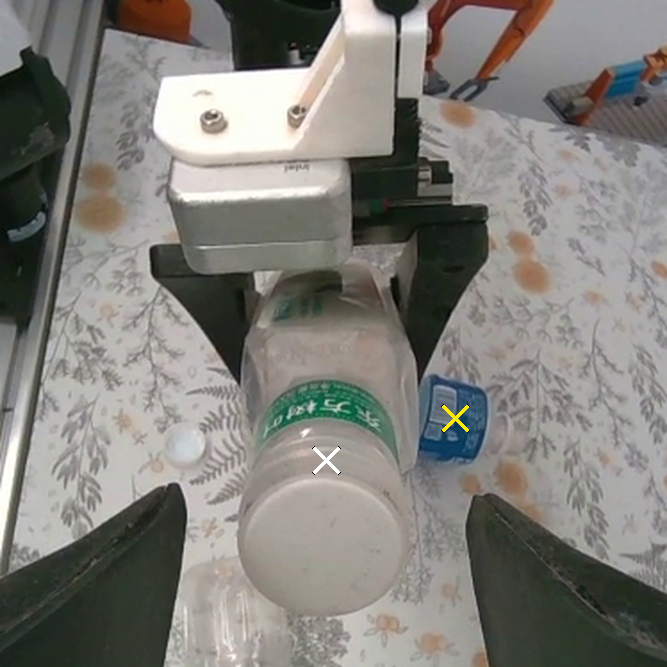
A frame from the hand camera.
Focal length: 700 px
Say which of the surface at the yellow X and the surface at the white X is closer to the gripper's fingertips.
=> the surface at the white X
